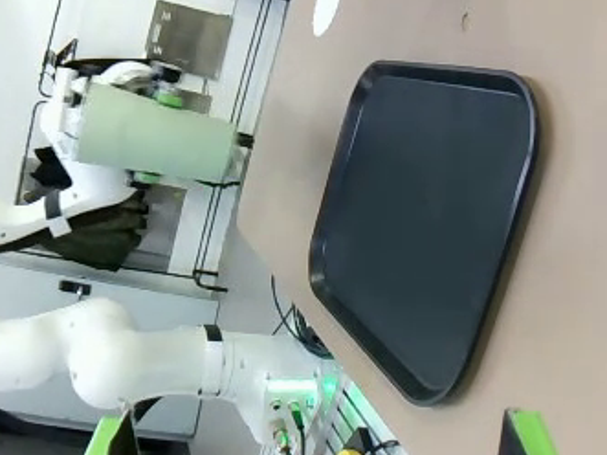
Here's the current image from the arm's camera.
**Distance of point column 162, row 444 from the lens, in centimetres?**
493.9

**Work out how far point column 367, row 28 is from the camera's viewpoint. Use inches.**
30.1

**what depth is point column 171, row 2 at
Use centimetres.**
407.2

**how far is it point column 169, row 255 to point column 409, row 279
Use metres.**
3.991

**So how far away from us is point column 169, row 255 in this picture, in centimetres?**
443.6

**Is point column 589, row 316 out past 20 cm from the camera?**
yes

